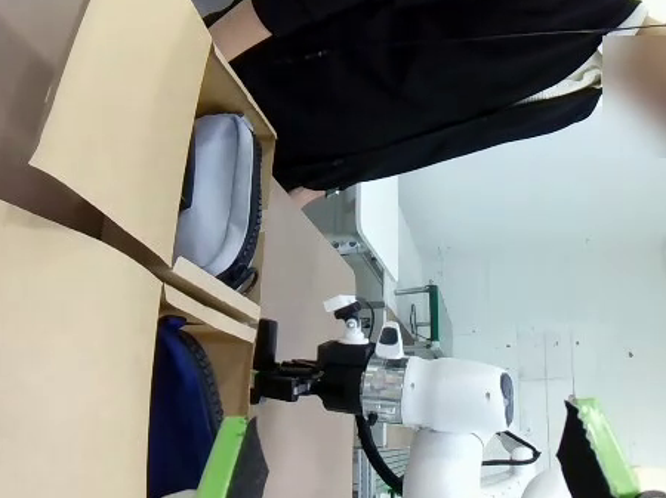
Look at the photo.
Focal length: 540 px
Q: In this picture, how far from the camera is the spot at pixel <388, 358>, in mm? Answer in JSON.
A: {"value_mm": 635}
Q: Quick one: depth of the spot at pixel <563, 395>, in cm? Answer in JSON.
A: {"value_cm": 303.0}
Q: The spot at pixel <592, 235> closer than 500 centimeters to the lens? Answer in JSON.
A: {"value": true}
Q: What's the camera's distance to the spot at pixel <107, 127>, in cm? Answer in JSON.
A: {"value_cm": 33.3}
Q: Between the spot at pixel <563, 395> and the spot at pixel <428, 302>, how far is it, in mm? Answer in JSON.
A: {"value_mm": 1415}
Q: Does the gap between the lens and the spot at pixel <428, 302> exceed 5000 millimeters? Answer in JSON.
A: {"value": false}
